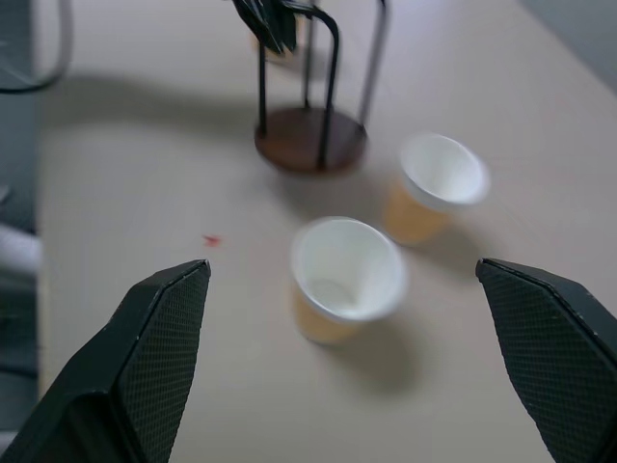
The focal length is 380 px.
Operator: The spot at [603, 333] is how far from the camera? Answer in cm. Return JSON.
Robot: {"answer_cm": 6.3}
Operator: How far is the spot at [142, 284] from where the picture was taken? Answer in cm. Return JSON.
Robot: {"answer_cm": 7.9}
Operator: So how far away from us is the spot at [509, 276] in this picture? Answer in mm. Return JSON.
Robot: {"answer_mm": 88}
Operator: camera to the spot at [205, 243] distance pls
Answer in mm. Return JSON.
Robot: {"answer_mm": 326}
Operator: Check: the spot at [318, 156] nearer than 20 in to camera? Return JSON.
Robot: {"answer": true}
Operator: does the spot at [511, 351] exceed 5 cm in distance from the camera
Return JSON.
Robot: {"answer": true}
